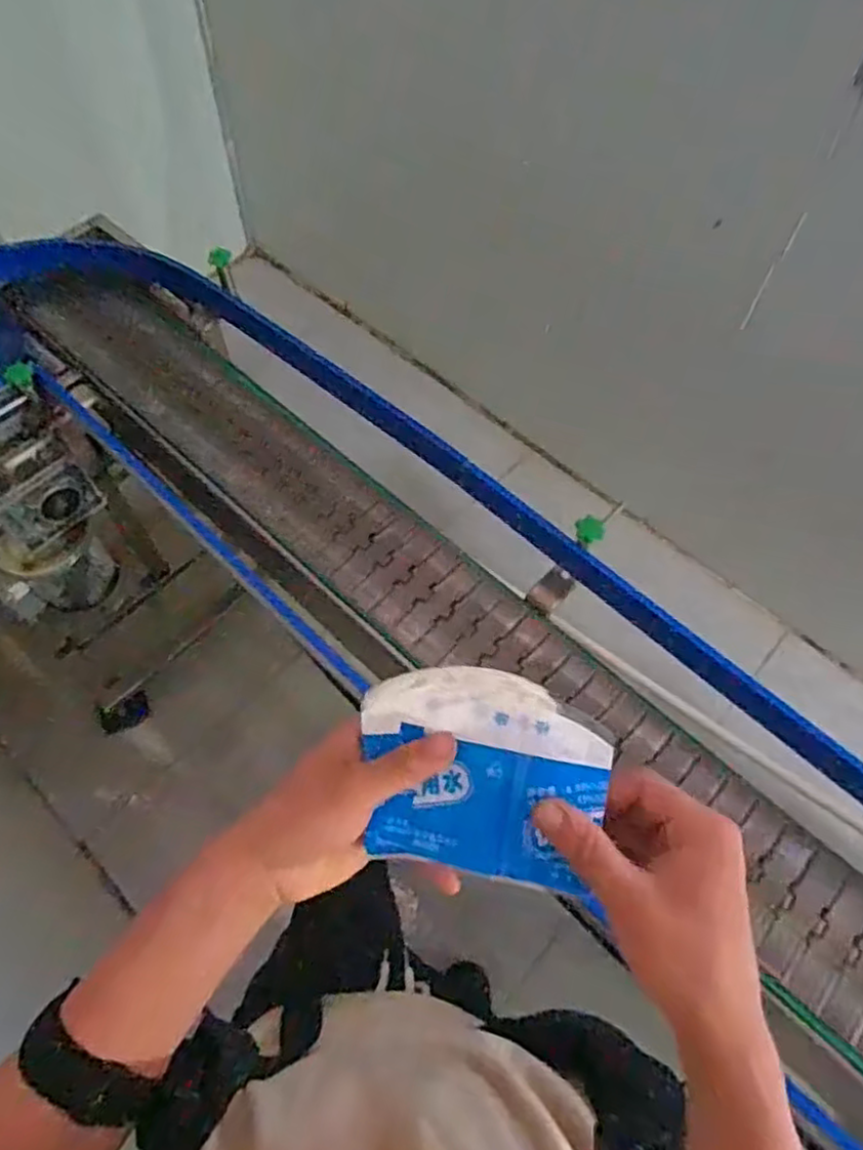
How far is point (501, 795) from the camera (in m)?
0.352
